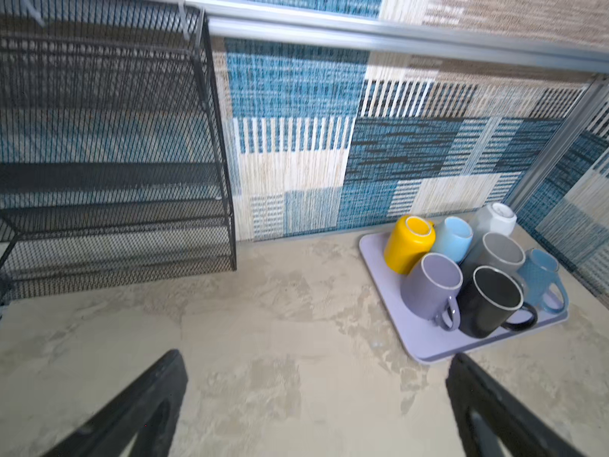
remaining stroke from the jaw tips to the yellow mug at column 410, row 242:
35.8 centimetres
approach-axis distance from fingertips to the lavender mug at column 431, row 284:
28.0 centimetres
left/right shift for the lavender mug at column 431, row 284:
18.7 centimetres to the right
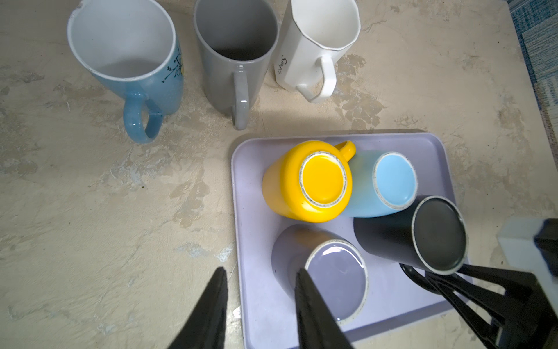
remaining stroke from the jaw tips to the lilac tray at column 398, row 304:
11.5 centimetres
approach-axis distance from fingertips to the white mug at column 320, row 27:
24.2 centimetres
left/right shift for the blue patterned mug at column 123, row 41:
15.2 centimetres to the left
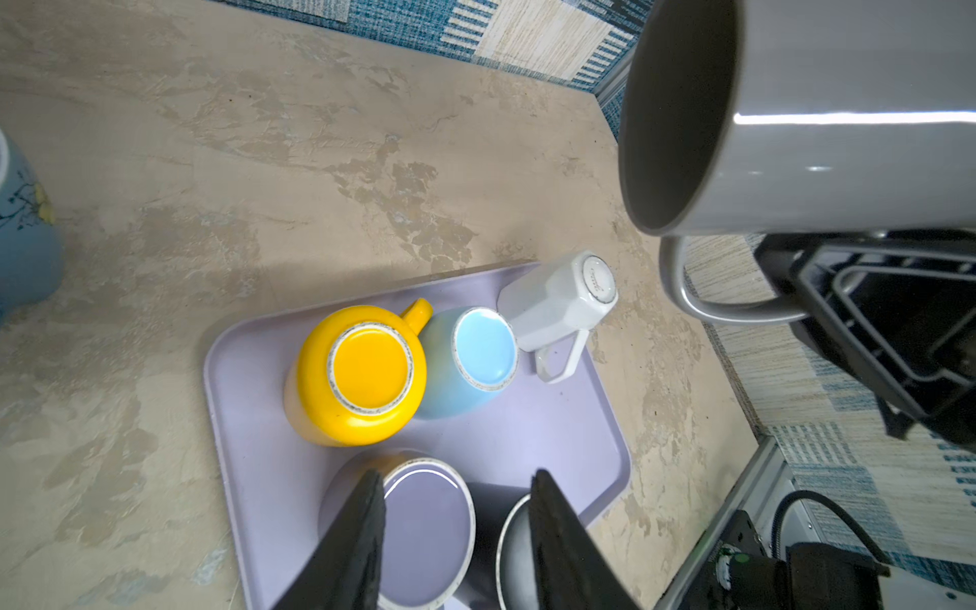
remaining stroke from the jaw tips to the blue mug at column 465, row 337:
13.9 centimetres
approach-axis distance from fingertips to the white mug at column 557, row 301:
22.1 centimetres
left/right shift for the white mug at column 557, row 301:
8.6 centimetres to the right
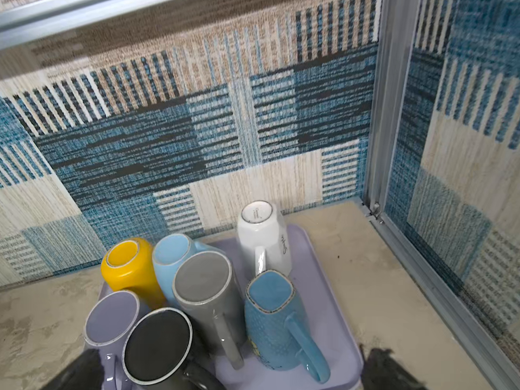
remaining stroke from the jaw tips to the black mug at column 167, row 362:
12.1 centimetres
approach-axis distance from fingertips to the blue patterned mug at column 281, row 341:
14.4 centimetres
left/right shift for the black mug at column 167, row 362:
6.5 centimetres to the left
